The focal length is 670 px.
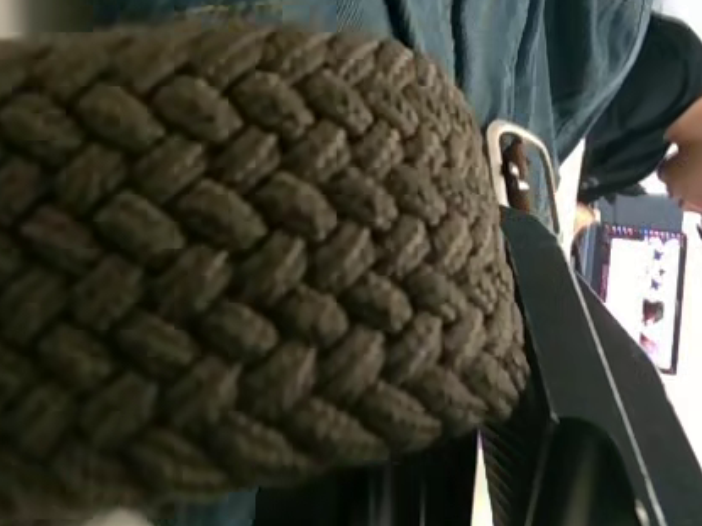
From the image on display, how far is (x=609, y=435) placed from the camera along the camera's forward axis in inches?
2.25

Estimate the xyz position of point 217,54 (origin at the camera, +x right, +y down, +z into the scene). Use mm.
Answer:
(-12, -18, 57)

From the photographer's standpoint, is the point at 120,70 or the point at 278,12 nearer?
the point at 120,70

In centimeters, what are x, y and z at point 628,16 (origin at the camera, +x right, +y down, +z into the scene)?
(17.2, -15.4, 39.5)

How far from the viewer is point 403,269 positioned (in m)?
0.058

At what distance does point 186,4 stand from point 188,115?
0.102 feet

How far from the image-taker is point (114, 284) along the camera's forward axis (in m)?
0.053

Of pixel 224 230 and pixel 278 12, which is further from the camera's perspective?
pixel 278 12

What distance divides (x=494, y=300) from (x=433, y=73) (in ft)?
0.078

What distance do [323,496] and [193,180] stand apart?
30mm

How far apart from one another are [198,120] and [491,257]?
0.030 metres

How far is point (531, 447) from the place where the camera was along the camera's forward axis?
0.061 metres

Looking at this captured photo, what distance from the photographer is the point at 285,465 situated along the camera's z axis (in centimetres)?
5.5

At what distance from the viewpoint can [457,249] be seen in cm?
6.0

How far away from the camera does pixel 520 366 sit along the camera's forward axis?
2.43 inches

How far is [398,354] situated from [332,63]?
2.7 centimetres

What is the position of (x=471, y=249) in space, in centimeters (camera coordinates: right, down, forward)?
(1.1, -0.1, 6.2)

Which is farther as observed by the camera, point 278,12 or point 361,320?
point 278,12

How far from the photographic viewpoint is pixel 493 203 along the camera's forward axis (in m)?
0.069

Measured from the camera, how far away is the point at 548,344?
2.53 inches
